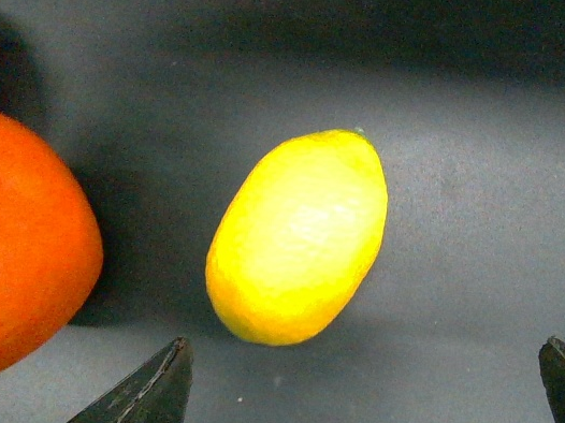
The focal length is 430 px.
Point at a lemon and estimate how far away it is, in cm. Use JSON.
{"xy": [298, 237], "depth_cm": 13.0}
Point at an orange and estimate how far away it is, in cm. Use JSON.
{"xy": [32, 248], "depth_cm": 13.3}
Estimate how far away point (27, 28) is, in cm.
19.2
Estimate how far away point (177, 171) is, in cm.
18.6
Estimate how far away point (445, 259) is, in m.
0.18
